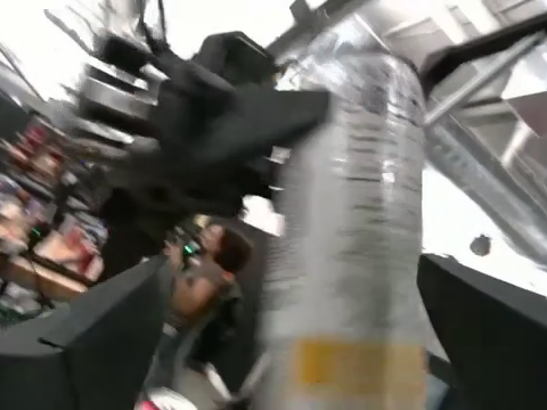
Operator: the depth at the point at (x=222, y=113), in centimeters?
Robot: 17.7 cm
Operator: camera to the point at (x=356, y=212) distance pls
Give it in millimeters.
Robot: 127 mm
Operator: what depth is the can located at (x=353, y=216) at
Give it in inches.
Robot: 5.0 in
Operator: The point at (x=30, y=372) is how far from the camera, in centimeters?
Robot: 5.0 cm
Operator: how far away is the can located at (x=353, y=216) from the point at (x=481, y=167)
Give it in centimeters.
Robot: 359.2 cm
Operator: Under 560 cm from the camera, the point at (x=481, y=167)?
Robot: Yep
